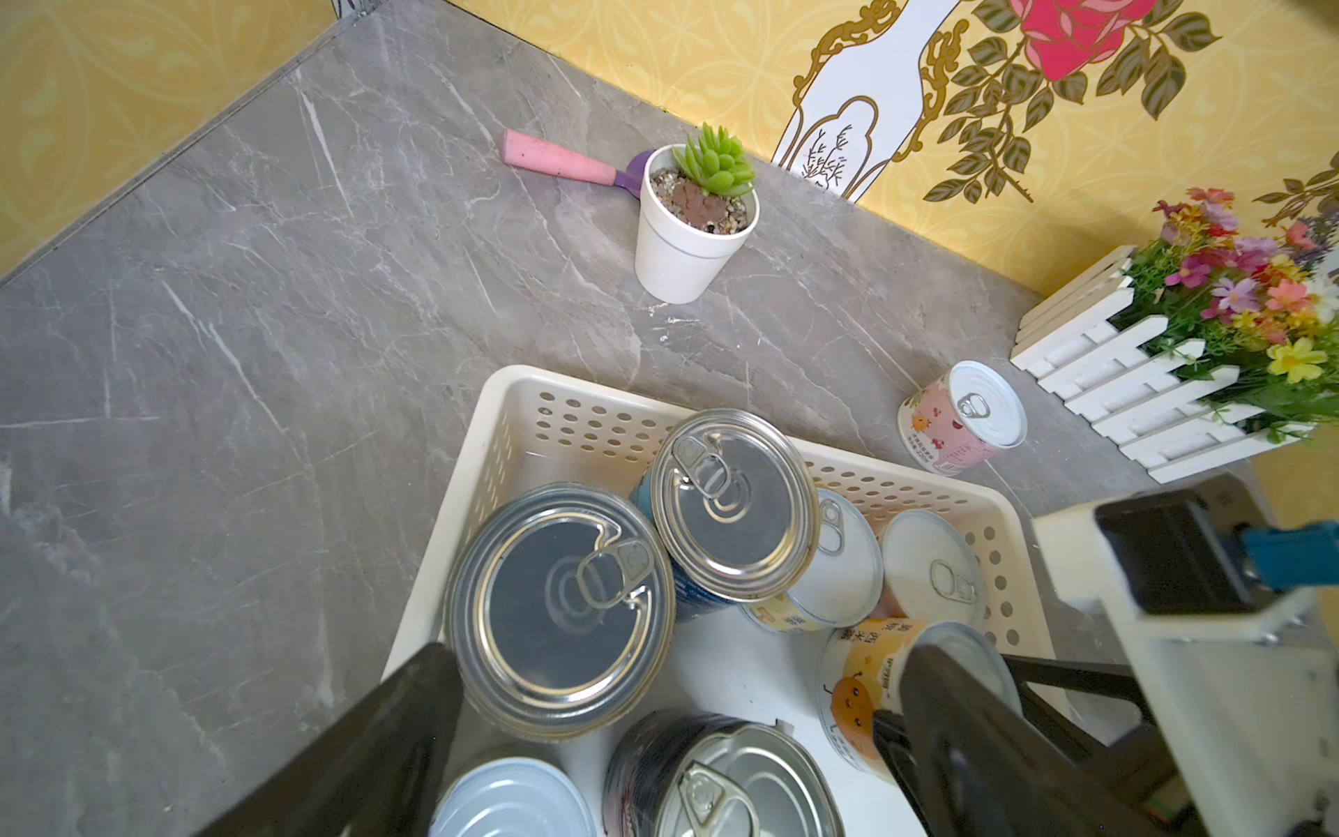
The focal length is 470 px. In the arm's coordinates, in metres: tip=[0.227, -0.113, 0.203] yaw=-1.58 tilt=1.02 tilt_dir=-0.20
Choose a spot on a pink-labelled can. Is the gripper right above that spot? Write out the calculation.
Pink-labelled can: at (960, 416)
Spot straight below the gripper: (597, 678)
Gap right in the picture ≈ 0.282 m
Gap up in the picture ≈ 0.174 m
Picture right, in the arm's axes = (cos(yaw), sin(yaw)) = (cos(-1.58), sin(-1.58)) = (-0.009, -1.000)
Picture up, in the arm's axes = (-sin(yaw), cos(yaw)) = (1.000, -0.009)
Move = gap right × picture right + gap up × picture up = 0.282 × (-0.009, -1.000) + 0.174 × (1.000, -0.009) = (0.171, -0.284) m
Target = tip + move = (0.227, -0.113) + (0.171, -0.284) = (0.398, -0.397) m
Length of the move = √(0.171² + (-0.284)²) = 0.332 m
Lined up (within 0.02 m)? 0.332 ≥ 0.02, so no
